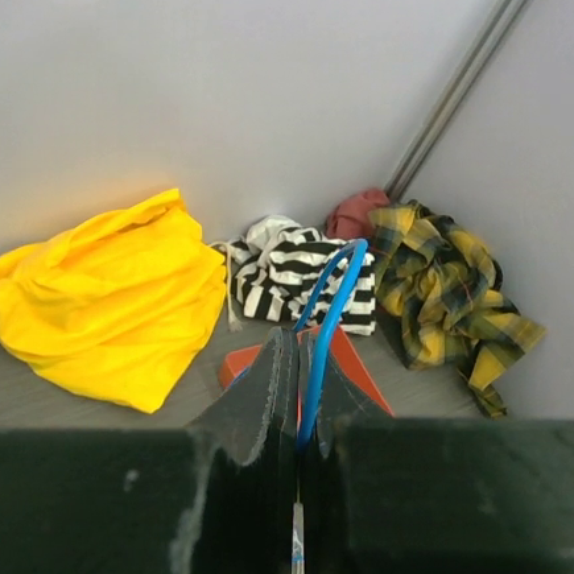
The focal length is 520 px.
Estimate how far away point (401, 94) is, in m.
0.77
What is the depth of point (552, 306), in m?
0.76
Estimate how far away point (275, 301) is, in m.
0.77
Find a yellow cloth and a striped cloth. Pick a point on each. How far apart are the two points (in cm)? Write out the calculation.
Yellow cloth: pixel (110, 305), depth ≈ 63.3 cm
Striped cloth: pixel (283, 256), depth ≈ 78.3 cm
Offset across the image ≈ 21.4 cm
Depth offset = 78.3 - 63.3 = 15.0 cm
Distance = √(offset across the image² + depth offset²) = √(21.4² + 15.0²) = 26.1 cm
